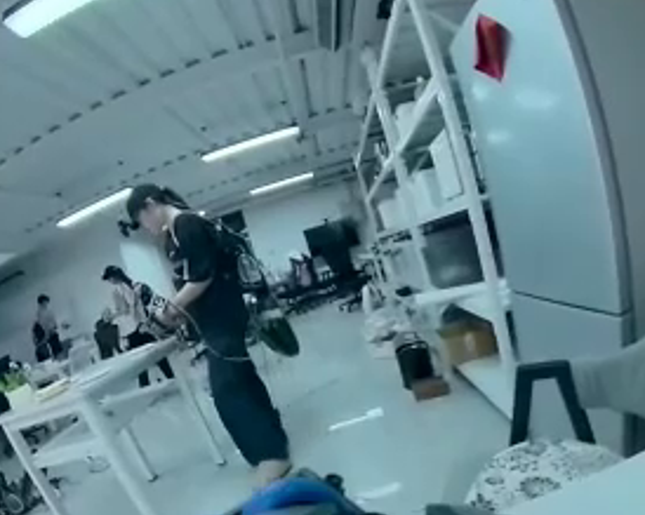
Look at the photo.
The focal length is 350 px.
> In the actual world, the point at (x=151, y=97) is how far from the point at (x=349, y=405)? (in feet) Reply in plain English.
Measured point to point, the point at (x=151, y=97) and the point at (x=349, y=405) are 10.3 ft apart.
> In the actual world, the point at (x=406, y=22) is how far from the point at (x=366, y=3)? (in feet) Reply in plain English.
Measured point to point, the point at (x=406, y=22) and the point at (x=366, y=3) are 3.9 ft apart.
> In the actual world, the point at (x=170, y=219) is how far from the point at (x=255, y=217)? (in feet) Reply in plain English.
Measured point to point, the point at (x=170, y=219) and the point at (x=255, y=217) are 9.6 ft apart.
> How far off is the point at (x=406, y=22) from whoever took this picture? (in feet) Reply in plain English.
The range from the camera to the point at (x=406, y=22) is 4.7 ft.
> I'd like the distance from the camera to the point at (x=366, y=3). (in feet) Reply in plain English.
Seen from the camera, the point at (x=366, y=3) lies at a depth of 7.7 ft.
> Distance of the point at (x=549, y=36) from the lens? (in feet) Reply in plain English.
The point at (x=549, y=36) appears at a camera distance of 2.1 ft.
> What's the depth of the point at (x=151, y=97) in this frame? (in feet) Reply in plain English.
The point at (x=151, y=97) sits 10.4 ft from the camera.
